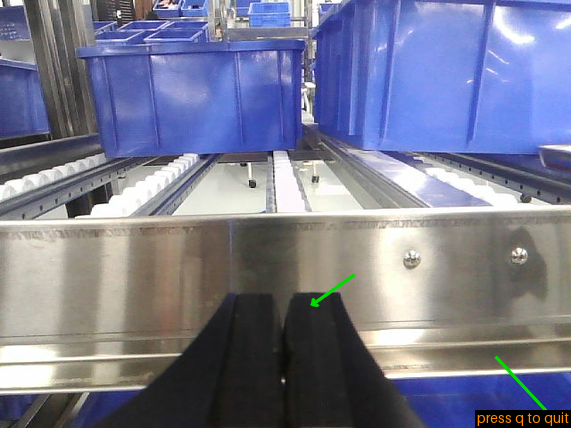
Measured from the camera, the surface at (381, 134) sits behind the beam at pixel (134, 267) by 10.9 in.
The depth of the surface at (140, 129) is 28.4 in.
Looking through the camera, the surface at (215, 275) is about 9.2 in away.
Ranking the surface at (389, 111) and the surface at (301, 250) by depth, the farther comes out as the surface at (389, 111).
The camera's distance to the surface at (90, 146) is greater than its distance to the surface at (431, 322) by 22.4 in.
